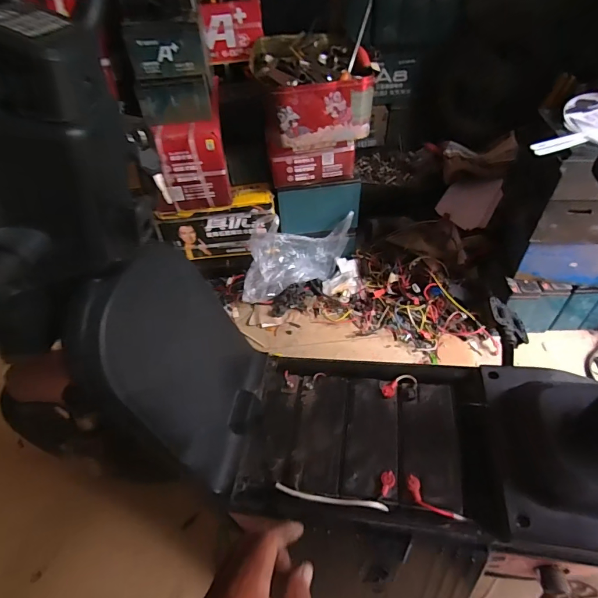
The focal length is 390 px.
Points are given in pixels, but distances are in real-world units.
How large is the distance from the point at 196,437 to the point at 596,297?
104.6 cm

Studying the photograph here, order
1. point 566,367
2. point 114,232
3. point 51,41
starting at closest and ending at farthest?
point 51,41 < point 114,232 < point 566,367

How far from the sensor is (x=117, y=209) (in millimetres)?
345

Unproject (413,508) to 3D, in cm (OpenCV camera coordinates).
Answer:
(14.5, 26.5, 49.6)

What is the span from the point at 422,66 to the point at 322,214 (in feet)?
1.895

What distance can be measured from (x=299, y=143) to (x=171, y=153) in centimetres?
29.3

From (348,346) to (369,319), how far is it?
116mm

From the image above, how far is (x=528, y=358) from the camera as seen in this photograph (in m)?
1.003

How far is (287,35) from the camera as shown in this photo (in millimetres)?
1059

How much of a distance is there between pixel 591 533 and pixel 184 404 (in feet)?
1.605

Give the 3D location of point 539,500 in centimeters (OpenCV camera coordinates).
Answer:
(28.5, 23.9, 46.3)

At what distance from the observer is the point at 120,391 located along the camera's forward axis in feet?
1.264

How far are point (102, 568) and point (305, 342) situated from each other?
0.644m

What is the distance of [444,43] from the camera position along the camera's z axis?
46.63 inches

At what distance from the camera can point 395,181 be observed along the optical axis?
1.199 meters

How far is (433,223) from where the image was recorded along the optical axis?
1198mm

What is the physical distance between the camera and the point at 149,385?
0.430m

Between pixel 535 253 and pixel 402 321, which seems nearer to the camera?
pixel 535 253

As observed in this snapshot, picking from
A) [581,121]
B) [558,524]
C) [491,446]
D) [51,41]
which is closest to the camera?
[51,41]

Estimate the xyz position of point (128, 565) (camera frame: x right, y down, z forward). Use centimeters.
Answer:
(-32.3, 50.6, 74.2)

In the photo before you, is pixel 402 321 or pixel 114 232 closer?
pixel 114 232

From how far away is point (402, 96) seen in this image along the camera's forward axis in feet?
4.044
